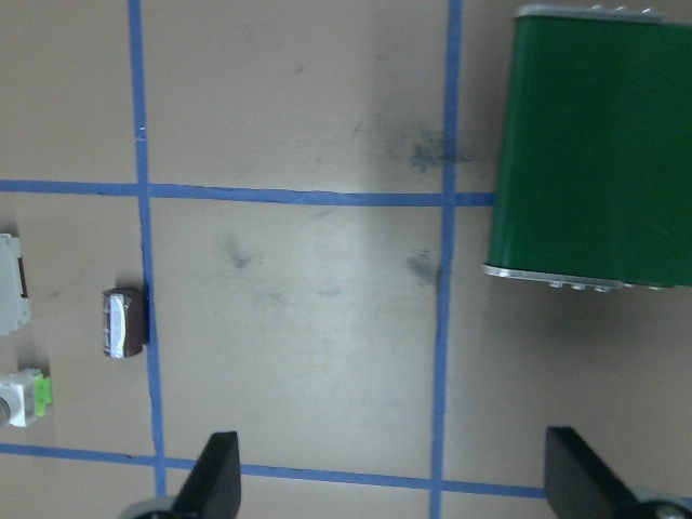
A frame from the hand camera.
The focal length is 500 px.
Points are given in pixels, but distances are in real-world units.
The vector from the spot at pixel x=30, y=412 to the spot at pixel x=328, y=407 has a length of 0.249 meters.
Seen from the camera, the spot at pixel x=162, y=24 lies at a depth of 0.379 meters.
The spot at pixel x=328, y=407 has a depth from the camera of 0.417 meters.
Along the camera's viewing axis, the spot at pixel x=667, y=415 is 0.392 meters out.
